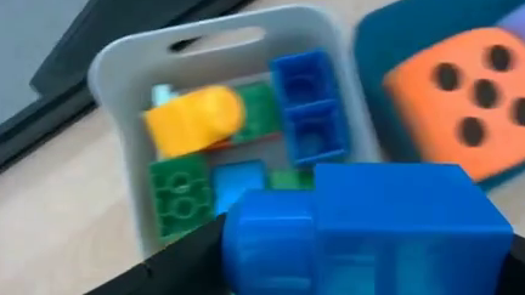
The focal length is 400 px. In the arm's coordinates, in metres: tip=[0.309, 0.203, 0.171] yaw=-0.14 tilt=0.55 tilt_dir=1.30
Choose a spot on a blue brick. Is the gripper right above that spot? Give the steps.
Blue brick: pixel (370, 255)
Spot straight below the gripper: (336, 224)
Error right in the picture ≈ 0.001 m
Error up in the picture ≈ -0.007 m
Picture right, in the arm's axes = (cos(yaw), sin(yaw)) = (cos(-0.14), sin(-0.14)) = (0.990, -0.140)
Picture up, in the arm's axes = (-sin(yaw), cos(yaw)) = (0.140, 0.990)
Move = error right * picture right + error up * picture up = 0.001 * (0.990, -0.140) + (-0.007) * (0.140, 0.990) = (0.000, -0.007) m
Target = tip + move = (0.309, 0.203) + (0.000, -0.007) = (0.309, 0.196) m
Distance to move = sqrt(0.000^2 + (-0.007)^2) = 0.007 m
Lined up (within 0.02 m)? 0.007 < 0.02, so yes
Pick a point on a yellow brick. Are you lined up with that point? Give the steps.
Yellow brick: pixel (193, 117)
Spot straight below the gripper: (336, 224)
Error right in the picture ≈ -0.061 m
Error up in the picture ≈ 0.060 m
Picture right, in the arm's axes = (cos(yaw), sin(yaw)) = (cos(-0.14), sin(-0.14)) = (0.990, -0.140)
Picture up, in the arm's axes = (-sin(yaw), cos(yaw)) = (0.140, 0.990)
Move = error right * picture right + error up * picture up = -0.061 * (0.990, -0.140) + 0.060 * (0.140, 0.990) = (-0.052, 0.068) m
Target = tip + move = (0.309, 0.203) + (-0.052, 0.068) = (0.257, 0.271) m
Distance to move = sqrt((-0.052)^2 + 0.068^2) = 0.086 m
Lined up (within 0.02 m)? 0.086 >= 0.02, so no
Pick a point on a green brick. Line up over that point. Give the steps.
Green brick: pixel (181, 186)
Spot straight below the gripper: (336, 224)
Error right in the picture ≈ -0.070 m
Error up in the picture ≈ 0.024 m
Picture right, in the arm's axes = (cos(yaw), sin(yaw)) = (cos(-0.14), sin(-0.14)) = (0.990, -0.140)
Picture up, in the arm's axes = (-sin(yaw), cos(yaw)) = (0.140, 0.990)
Move = error right * picture right + error up * picture up = -0.070 * (0.990, -0.140) + 0.024 * (0.140, 0.990) = (-0.066, 0.034) m
Target = tip + move = (0.309, 0.203) + (-0.066, 0.034) = (0.243, 0.237) m
Distance to move = sqrt((-0.066)^2 + 0.034^2) = 0.074 m
Lined up to begin with (within 0.02 m)? 0.074 >= 0.02, so no
